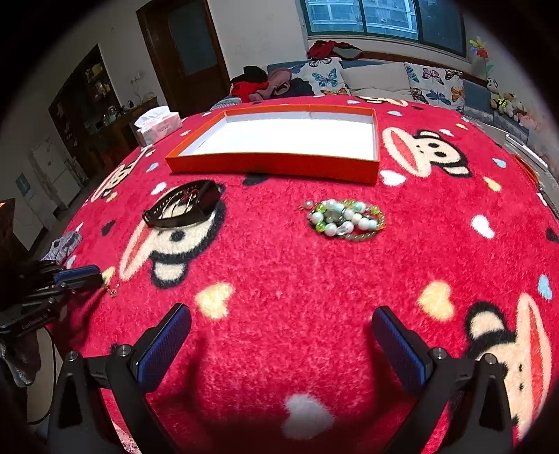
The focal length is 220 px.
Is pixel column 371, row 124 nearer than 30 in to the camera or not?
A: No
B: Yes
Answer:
B: Yes
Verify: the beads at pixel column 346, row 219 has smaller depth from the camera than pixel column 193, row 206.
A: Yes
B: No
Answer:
A: Yes
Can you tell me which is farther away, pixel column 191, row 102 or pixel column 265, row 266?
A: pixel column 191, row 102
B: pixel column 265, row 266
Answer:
A: pixel column 191, row 102
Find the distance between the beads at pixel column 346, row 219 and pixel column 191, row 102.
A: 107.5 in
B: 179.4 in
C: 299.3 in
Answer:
A: 107.5 in
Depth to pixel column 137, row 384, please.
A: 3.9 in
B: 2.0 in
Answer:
B: 2.0 in
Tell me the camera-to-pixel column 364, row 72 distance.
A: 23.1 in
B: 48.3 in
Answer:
B: 48.3 in
